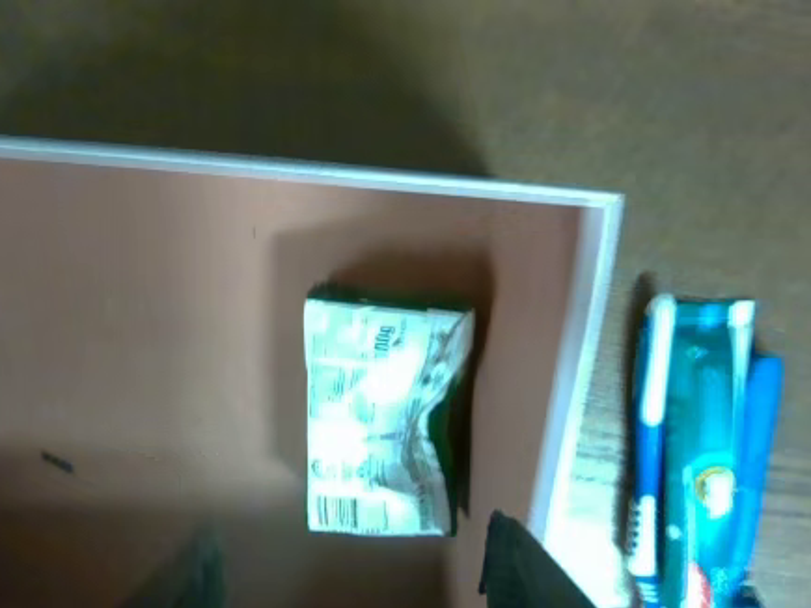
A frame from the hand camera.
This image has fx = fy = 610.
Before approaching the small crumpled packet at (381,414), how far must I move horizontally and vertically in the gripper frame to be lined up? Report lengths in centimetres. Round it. Move 2 centimetres to the right and 4 centimetres down.
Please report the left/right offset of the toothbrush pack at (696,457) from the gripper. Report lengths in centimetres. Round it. Maybe 14 centimetres to the right.
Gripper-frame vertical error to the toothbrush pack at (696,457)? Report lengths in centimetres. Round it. The up/down offset of the toothbrush pack at (696,457) from the tool axis, in the tool frame, is 7 centimetres down.
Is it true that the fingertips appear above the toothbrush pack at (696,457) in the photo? No.
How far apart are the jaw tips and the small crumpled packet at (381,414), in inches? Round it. 4 inches from the fingertips.
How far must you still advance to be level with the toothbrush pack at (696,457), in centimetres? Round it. 12 centimetres forward.
